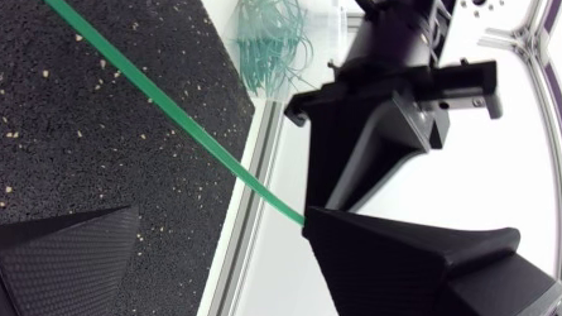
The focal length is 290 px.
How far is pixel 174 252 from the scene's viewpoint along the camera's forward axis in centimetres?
31.8

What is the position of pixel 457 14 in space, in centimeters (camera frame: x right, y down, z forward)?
(53.0, -38.4, 63.3)

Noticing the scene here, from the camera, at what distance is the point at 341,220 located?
8.2 centimetres

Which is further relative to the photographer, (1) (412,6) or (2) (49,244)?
(1) (412,6)

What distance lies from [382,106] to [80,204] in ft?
0.70

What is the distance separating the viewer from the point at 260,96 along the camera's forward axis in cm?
49.6

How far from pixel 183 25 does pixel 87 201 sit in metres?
0.21

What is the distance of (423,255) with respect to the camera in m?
0.05

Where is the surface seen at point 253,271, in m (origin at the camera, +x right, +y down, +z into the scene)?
(-0.047, 0.221, 0.530)

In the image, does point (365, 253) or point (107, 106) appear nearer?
point (365, 253)

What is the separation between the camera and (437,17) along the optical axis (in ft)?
0.58

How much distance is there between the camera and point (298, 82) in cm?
45.8

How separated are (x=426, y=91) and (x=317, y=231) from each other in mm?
89

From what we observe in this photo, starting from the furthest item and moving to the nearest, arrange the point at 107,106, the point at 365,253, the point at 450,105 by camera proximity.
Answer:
1. the point at 107,106
2. the point at 450,105
3. the point at 365,253

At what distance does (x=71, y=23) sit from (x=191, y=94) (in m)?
0.18

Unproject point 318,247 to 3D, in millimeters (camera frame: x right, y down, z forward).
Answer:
(14, 31, 97)

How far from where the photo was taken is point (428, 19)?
6.48 inches

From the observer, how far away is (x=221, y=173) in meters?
0.42

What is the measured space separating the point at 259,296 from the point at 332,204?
0.44 metres

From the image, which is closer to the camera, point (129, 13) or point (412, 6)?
point (412, 6)

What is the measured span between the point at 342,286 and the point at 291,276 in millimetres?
472

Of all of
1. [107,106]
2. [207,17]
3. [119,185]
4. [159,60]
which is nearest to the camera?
[107,106]

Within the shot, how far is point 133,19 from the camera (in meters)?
0.21
